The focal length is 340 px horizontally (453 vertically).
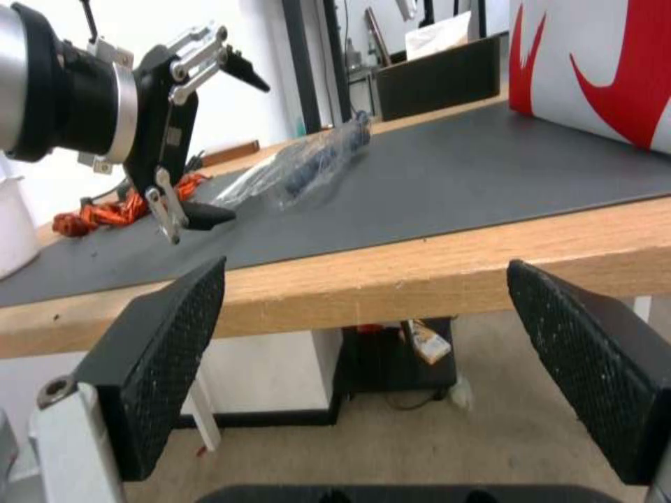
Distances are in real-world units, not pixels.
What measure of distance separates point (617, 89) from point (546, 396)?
1010 mm

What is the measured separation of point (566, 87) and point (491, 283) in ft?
0.74

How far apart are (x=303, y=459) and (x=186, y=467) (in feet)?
1.47

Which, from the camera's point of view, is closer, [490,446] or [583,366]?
[583,366]

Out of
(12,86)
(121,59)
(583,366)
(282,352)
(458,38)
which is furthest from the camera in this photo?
(282,352)

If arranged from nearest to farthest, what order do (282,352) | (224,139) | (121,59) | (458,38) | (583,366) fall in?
(583,366) → (121,59) → (458,38) → (224,139) → (282,352)

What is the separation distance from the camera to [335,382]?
125.4cm

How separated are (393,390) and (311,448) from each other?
31.9 cm

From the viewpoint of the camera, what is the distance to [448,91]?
65.8cm

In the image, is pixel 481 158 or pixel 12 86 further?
pixel 481 158

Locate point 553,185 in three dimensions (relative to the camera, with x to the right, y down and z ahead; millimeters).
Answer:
(160, -38, 247)

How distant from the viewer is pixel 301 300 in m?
0.22

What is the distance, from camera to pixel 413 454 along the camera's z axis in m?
1.02

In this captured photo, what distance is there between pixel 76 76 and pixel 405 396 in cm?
115.1

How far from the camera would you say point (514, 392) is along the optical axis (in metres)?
1.09

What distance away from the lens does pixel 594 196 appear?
0.22 meters

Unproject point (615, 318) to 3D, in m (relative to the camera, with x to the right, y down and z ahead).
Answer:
(0.070, 0.012, 0.084)

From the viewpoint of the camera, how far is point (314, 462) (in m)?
1.08

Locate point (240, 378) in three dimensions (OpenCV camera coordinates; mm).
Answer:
(-353, 341, 1230)

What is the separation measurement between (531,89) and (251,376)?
3.590ft

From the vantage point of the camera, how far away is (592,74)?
279 millimetres

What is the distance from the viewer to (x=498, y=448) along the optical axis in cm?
96.3

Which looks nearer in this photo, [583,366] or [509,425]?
[583,366]
